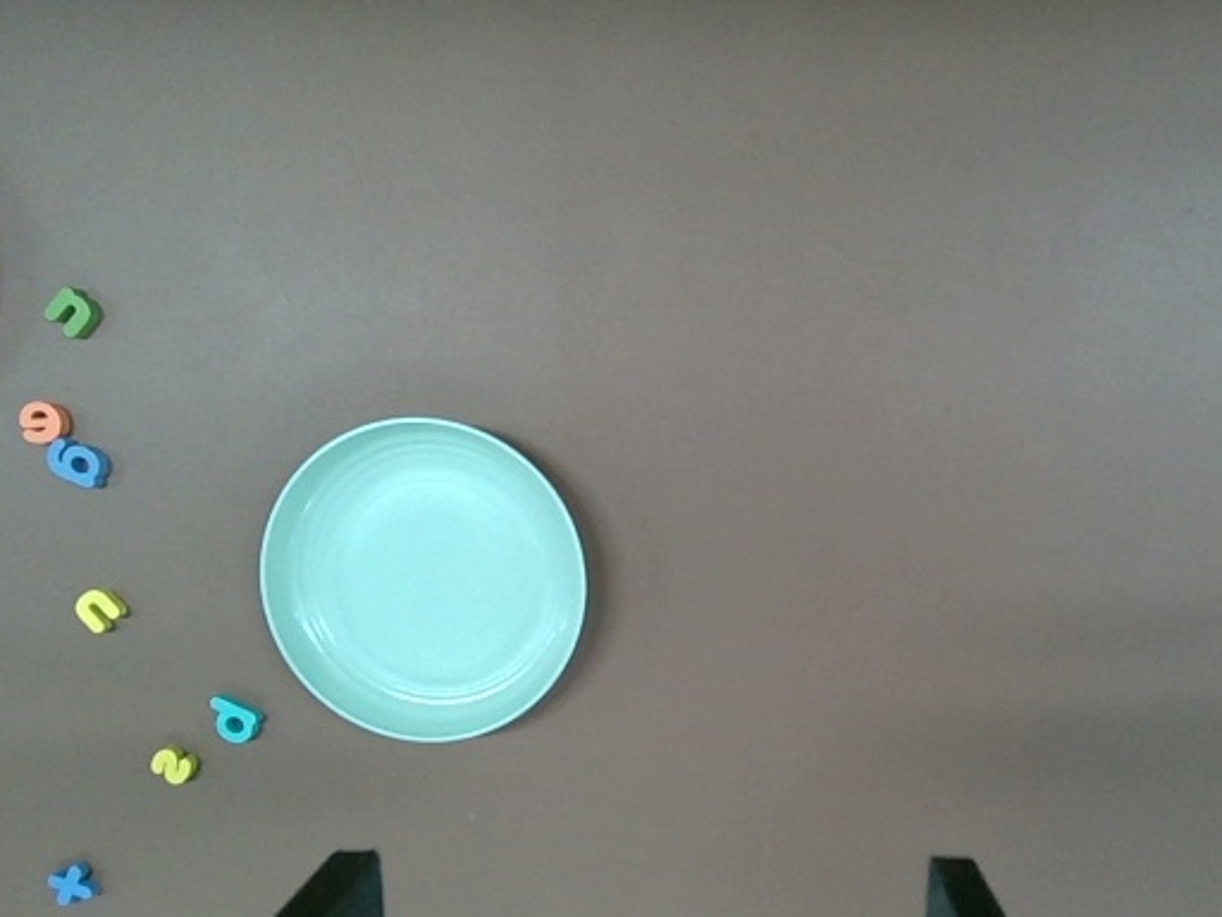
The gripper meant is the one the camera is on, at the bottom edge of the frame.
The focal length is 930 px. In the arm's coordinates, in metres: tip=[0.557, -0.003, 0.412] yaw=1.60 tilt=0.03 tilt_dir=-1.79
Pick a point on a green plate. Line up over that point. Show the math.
Green plate: at (423, 576)
Spot straight below the gripper: (719, 565)
Gap right in the picture ≈ -0.184 m
Gap up in the picture ≈ -0.004 m
Picture right, in the arm's axes = (cos(yaw), sin(yaw)) = (cos(1.60), sin(1.60)) = (-0.029, 1.000)
Picture up, in the arm's axes = (-sin(yaw), cos(yaw)) = (-1.000, -0.029)
Move = gap right · picture right + gap up · picture up = -0.184 · (-0.029, 1.000) + (-0.004) · (-1.000, -0.029) = (0.009, -0.184) m
New position = tip + move = (0.557, -0.003) + (0.009, -0.184) = (0.566, -0.187) m
Distance to move = √(0.009² + (-0.184)²) = 0.184 m
Lined up before the move (within 0.02 m)? 0.184 ≥ 0.02, so no
